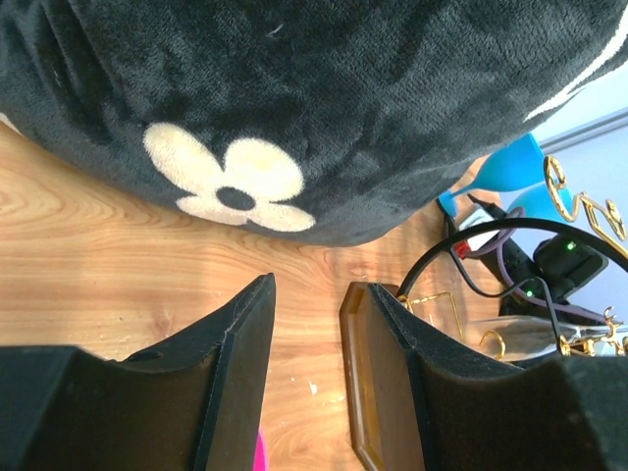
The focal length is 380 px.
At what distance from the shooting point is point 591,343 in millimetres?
332

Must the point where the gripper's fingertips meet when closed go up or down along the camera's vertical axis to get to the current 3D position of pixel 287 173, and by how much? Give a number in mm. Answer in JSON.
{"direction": "up", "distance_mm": 57}

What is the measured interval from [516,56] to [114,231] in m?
0.294

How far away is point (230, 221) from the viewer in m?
0.277

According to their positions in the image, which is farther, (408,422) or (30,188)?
(30,188)

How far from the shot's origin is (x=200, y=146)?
209mm

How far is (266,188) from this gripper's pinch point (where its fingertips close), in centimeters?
10.1

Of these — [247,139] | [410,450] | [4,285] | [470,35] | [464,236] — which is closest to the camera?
[410,450]

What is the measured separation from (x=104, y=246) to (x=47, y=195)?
52 millimetres

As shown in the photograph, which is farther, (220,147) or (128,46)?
(220,147)

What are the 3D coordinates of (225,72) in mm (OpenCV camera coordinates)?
(-45, -79, 181)

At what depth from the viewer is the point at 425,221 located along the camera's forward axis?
64.2 cm

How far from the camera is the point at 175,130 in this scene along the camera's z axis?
20.3cm

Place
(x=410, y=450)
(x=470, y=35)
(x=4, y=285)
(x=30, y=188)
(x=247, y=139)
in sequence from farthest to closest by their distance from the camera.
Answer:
(x=30, y=188), (x=4, y=285), (x=247, y=139), (x=470, y=35), (x=410, y=450)

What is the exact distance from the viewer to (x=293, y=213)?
0.849ft

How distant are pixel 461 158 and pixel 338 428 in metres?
0.307

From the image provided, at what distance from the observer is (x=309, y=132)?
203mm

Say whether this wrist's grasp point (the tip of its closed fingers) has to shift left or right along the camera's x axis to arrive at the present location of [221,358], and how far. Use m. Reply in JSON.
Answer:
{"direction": "left", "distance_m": 0.019}

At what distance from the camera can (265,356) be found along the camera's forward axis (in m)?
0.129

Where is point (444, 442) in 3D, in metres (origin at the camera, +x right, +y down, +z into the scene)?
(0.020, 0.032, 0.061)

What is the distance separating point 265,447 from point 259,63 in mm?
314

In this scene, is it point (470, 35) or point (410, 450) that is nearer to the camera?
point (410, 450)

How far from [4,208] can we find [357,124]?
0.244m

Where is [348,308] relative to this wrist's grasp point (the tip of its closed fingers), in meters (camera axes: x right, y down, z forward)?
(0.034, 0.062, 0.296)

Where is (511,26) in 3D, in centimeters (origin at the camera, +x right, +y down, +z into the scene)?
(8.3, -9.3, 16.5)

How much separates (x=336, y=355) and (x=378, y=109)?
30.3 centimetres

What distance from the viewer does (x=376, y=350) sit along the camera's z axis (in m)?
0.117
